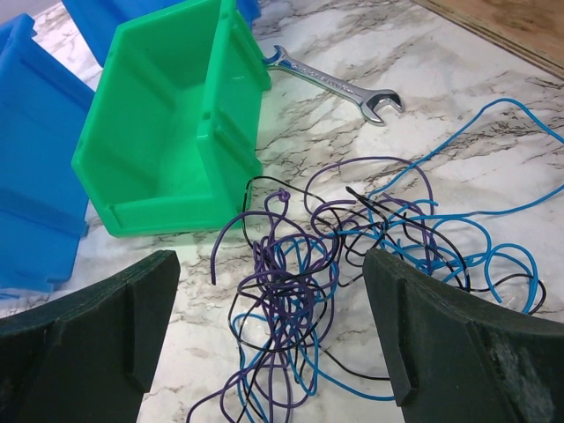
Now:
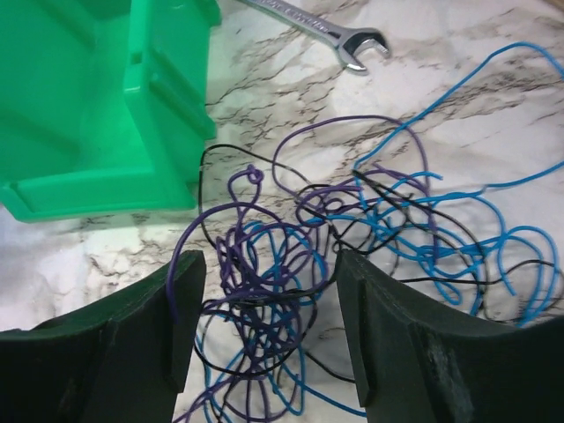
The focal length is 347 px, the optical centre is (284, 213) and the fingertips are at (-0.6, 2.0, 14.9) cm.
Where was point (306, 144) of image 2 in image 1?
[333, 180]
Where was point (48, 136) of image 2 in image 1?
[137, 173]
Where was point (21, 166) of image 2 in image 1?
[117, 194]
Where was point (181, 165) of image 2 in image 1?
[234, 194]
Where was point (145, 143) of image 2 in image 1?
[208, 176]
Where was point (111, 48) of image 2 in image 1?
[187, 108]
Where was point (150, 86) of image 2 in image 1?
[214, 135]
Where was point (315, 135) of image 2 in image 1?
[341, 173]
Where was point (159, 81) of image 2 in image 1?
[221, 131]
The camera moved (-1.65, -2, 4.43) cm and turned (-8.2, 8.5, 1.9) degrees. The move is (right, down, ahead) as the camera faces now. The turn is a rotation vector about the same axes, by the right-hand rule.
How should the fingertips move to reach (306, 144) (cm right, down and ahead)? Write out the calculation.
Same point in image 1: (333, 180)
Lens distortion: small
With the camera's turn undone = (333, 180) rotated by (8.2, -8.5, -1.9) degrees = (280, 129)
Disparity in x = 280 - 306 = -26 px
Pixels from centre = 280 - 284 = -4 px
Depth = (focal length · move right - pixels from centre · move ahead) / disparity = (347 · (-1.65) - (-4) · 4.43) / (-26) = (-572.55 - (-17.72)) / (-26) = -554.83 / (-26) = 21.3 cm
Right of the camera = (x - centre x) · depth / focal length = (306 - 284) · 21.3 / 347 = 1.4 cm
Down from the camera = (y - centre y) · depth / focal length = (144 - 213) · 21.3 / 347 = -4.2 cm
From the fingertips = (right, down, depth) - fingertips = (1.4, -4.2, 21.3) - (-0.6, 2.0, 14.9) = (2.0, -6.2, 6.4) cm
Would closing now pinch that exact spot? no
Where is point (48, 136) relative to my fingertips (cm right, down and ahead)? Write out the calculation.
Same point in image 1: (137, 173)
Lens distortion: small, but there's too little parallax to triangulate reliably
Depth ≈ 22.5 cm
Right of the camera ≈ -15.5 cm
Down from the camera ≈ -5.1 cm
From the fingertips = (right, down, depth) - fingertips = (-15.5, -5.1, 22.5) - (-0.6, 2.0, 14.9) = (-14.9, -7.1, 7.6) cm
Would closing now pinch that exact spot? no
